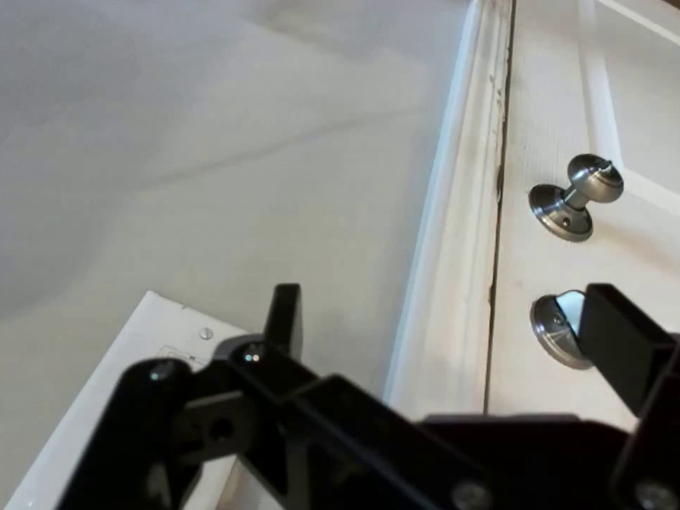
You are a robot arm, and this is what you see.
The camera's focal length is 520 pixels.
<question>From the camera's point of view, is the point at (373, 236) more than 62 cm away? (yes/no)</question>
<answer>No.</answer>
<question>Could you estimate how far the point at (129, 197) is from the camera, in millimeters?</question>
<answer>329 mm.</answer>
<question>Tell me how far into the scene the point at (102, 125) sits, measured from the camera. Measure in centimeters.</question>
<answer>35.7 cm.</answer>
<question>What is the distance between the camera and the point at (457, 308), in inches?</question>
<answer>14.1 in.</answer>
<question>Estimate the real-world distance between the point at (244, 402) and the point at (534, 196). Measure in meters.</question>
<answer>0.449 m.</answer>
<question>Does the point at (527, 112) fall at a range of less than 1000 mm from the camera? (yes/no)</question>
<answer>Yes.</answer>
